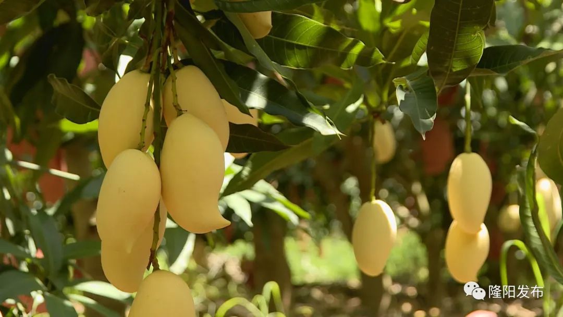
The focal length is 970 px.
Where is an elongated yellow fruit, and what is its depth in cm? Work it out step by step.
Position in the image: (193, 174)
Endpoints: (186, 113), (199, 233)
Size in pixels = √((199 - 186)² + (233 - 113)²) = 121 px
Real size ≈ 11.9 cm
Distance from the camera = focal length · real size / size in pixels = 970 · 11.9 / 121 = 95.4 cm
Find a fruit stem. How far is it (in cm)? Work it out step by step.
Position in the image: (373, 155)
Endpoints: (372, 112), (372, 200)
Size in pixels = 200 - 112 = 88 px
Real size ≈ 12.9 cm
Distance from the camera = focal length · real size / size in pixels = 970 · 12.9 / 88 = 142.2 cm
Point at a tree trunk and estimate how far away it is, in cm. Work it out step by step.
Position in the image: (271, 254)
Endpoints: (263, 209), (286, 311)
Size in pixels = √((286 - 263)² + (311 - 209)²) = 105 px
Real size ≈ 35.3 cm
Distance from the camera = focal length · real size / size in pixels = 970 · 35.3 / 105 = 326.1 cm
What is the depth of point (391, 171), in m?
3.691
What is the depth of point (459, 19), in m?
1.068
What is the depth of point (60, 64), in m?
1.629
